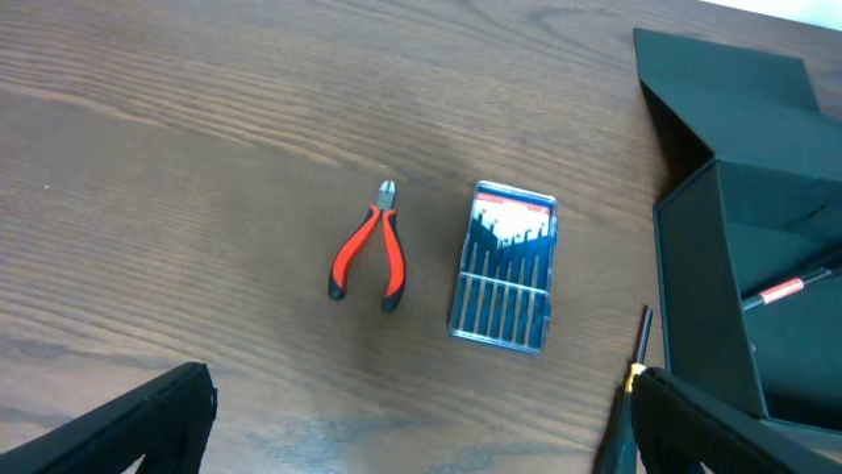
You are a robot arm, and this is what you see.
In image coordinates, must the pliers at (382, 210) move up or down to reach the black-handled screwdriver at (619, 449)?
down
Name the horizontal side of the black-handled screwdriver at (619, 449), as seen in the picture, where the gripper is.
left
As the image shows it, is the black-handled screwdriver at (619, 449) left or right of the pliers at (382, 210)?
right
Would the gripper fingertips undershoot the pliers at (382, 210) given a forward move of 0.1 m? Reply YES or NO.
YES.
